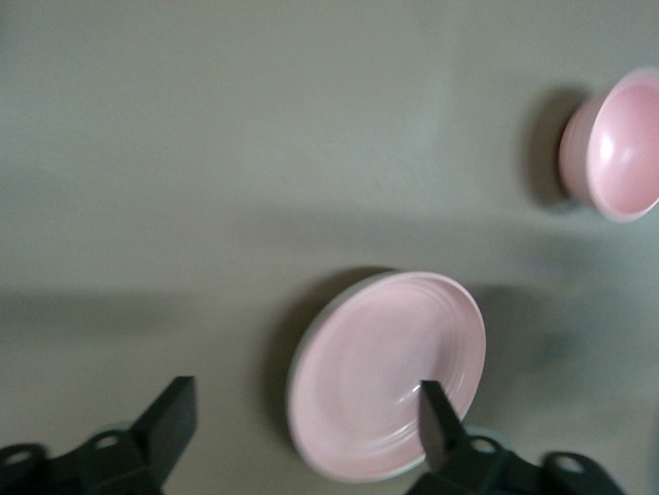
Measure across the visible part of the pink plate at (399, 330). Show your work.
True size ≈ 19.7 cm
Edges: (305, 458), (463, 287)
Size in pixels = √((463 − 305)² + (458 − 287)²) = 233 px
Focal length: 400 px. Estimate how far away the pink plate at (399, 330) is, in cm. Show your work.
Distance from the camera = focal length × true size / size in pixels = 400 × 19.7 / 233 = 33.8 cm
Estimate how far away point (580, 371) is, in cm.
48.8
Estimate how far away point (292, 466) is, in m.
0.363
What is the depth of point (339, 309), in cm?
32.3
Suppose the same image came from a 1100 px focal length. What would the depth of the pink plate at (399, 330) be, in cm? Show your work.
Distance from the camera = focal length × true size / size in pixels = 1100 × 19.7 / 233 = 93.0 cm
